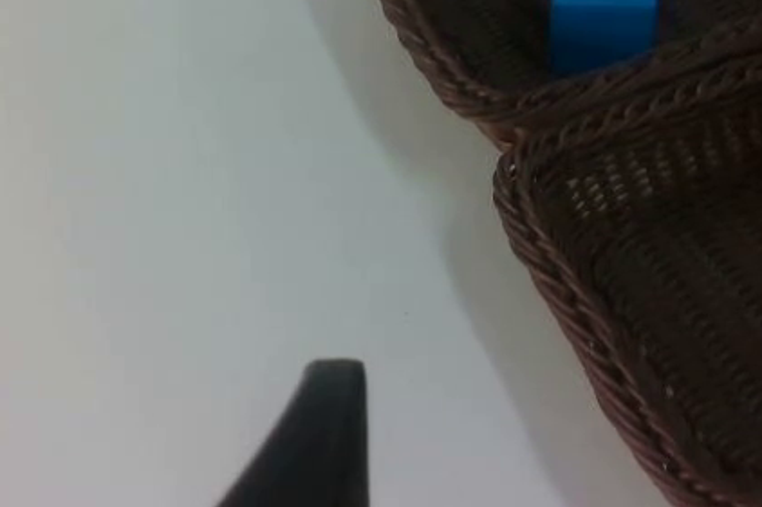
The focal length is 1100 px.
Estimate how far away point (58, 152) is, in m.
0.58
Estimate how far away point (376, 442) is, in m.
0.47
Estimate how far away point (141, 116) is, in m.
0.60
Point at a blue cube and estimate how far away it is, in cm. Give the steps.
Pixel: (604, 11)
Endpoints: (551, 4), (656, 4)
Size in pixels = 656 − 551 = 105 px
Physical size ≈ 4.9 cm
Depth = focal length × physical size / size in pixels = 1100 × 4.9 / 105 = 51.3 cm
